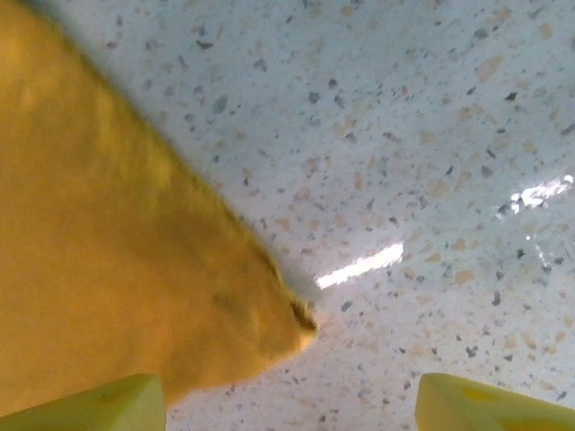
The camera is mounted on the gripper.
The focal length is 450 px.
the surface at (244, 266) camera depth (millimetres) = 114
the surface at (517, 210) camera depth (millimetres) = 98
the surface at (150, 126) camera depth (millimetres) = 104
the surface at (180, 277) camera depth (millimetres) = 118
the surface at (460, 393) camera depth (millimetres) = 78
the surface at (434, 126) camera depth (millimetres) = 93
